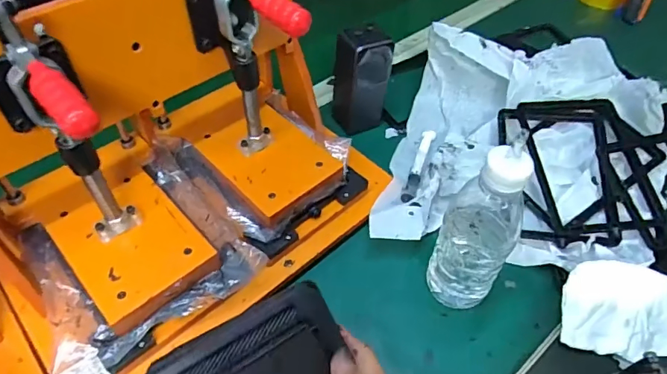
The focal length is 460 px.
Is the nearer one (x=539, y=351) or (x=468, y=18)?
(x=539, y=351)

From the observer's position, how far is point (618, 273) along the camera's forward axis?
1.378ft

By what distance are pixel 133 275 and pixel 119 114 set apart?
0.458 feet

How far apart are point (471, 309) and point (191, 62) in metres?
0.356

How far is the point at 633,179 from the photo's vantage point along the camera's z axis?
1.669 feet

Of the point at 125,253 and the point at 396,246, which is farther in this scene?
the point at 396,246

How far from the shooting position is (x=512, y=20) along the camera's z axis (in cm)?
76.1

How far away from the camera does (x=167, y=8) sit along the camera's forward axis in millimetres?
373

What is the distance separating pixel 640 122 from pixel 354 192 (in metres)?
0.338

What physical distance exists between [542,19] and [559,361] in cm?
59.1

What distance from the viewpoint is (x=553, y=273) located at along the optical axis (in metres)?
0.468

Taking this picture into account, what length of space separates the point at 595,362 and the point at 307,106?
38.9 centimetres

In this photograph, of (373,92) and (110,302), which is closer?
(110,302)

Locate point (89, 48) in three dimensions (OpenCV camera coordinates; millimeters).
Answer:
(-184, -104, 347)

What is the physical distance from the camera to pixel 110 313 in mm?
372

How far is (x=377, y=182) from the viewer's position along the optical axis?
0.532m

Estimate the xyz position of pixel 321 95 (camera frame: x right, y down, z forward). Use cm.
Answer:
(-1.8, -13.7, 68.7)

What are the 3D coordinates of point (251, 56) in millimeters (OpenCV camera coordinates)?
(-74, -117, 413)

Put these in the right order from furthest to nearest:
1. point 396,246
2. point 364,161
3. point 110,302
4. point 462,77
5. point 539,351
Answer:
point 462,77
point 364,161
point 396,246
point 539,351
point 110,302

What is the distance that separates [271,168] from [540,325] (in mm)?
308

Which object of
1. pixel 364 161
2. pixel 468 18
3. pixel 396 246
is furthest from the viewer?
pixel 468 18

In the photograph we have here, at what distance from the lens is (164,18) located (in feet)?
1.236

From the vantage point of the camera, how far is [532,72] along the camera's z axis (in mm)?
556
